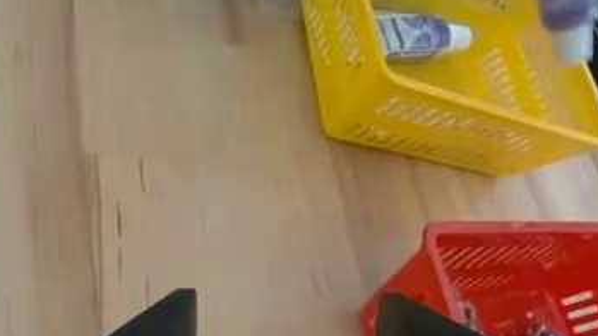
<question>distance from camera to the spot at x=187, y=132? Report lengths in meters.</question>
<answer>approx. 0.22 m</answer>
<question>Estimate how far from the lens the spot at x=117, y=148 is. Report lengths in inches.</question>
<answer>approx. 8 in</answer>
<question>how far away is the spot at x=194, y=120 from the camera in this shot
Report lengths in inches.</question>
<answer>approx. 9 in</answer>
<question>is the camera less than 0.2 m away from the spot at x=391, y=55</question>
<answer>no</answer>
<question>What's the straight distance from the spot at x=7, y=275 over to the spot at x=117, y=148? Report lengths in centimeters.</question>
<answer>approx. 6 cm</answer>
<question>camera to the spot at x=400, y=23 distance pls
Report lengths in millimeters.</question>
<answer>approx. 312 mm</answer>
